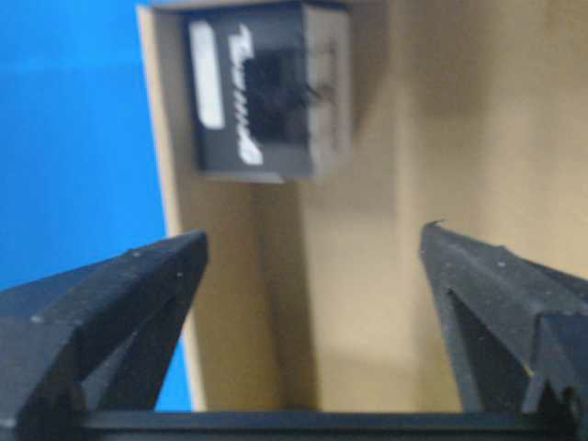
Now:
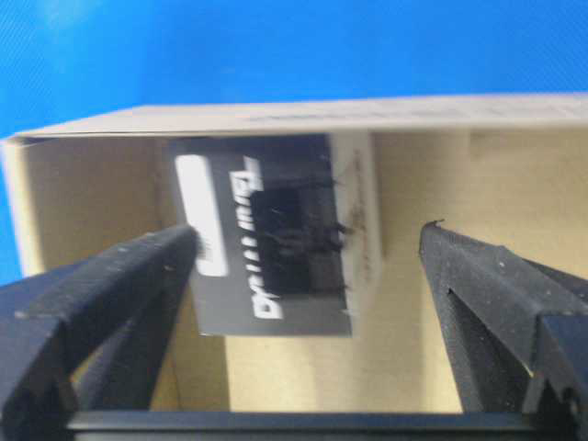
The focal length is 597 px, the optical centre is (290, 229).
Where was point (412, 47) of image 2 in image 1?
out of view
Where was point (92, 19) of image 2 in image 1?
out of view
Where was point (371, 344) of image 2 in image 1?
[430, 208]
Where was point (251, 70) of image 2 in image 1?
out of view
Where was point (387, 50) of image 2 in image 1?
out of view
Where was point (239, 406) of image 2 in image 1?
[319, 276]
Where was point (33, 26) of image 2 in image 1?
out of view
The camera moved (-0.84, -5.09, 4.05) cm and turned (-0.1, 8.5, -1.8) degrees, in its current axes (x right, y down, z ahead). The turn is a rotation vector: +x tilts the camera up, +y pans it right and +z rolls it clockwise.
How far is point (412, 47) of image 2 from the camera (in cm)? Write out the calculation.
Match in image 1: out of view, so can't triangulate
Estimated depth: about 18.8 cm
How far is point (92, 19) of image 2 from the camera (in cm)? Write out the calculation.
Match in image 1: out of view, so can't triangulate
Estimated depth: about 21.2 cm
